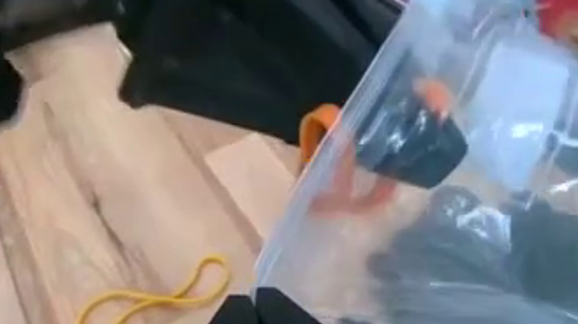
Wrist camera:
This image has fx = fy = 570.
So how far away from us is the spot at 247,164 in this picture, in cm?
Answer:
40 cm
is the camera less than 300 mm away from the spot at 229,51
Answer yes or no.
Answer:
yes
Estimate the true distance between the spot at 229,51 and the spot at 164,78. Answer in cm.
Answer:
2 cm
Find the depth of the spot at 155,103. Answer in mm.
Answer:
149 mm
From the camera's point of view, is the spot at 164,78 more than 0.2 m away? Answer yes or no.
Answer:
no
